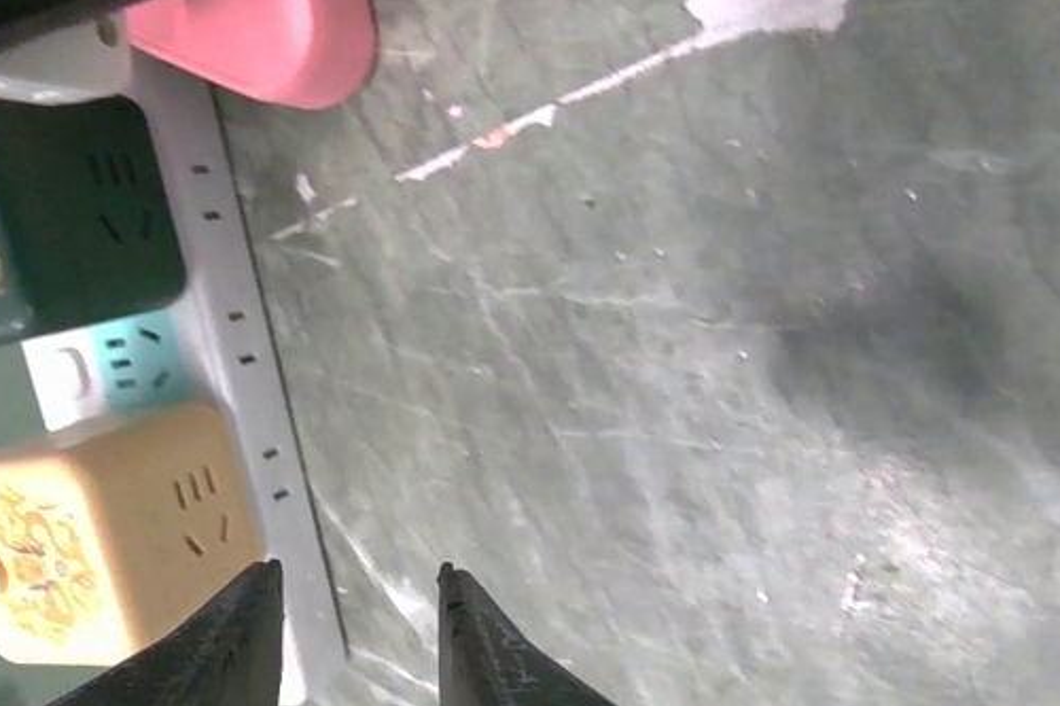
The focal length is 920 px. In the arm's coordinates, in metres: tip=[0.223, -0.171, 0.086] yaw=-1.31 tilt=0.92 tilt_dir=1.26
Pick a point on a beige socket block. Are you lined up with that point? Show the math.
Beige socket block: pixel (102, 516)
Going straight down, the gripper lands at: (635, 456)
Gap right in the image ≈ -0.092 m
Gap up in the image ≈ -0.024 m
Image right, in the arm's axes = (cos(yaw), sin(yaw)) = (cos(-1.31), sin(-1.31)) = (0.258, -0.966)
Image up, in the arm's axes = (-sin(yaw), cos(yaw)) = (0.966, 0.258)
Move = gap right * image right + gap up * image up = -0.092 * (0.258, -0.966) + (-0.024) * (0.966, 0.258) = (-0.047, 0.083) m
Target = tip + move = (0.223, -0.171) + (-0.047, 0.083) = (0.176, -0.088) m
Length of the move = sqrt((-0.047)^2 + 0.083^2) = 0.095 m
Lined up (within 0.02 m)? 0.095 >= 0.02, so no
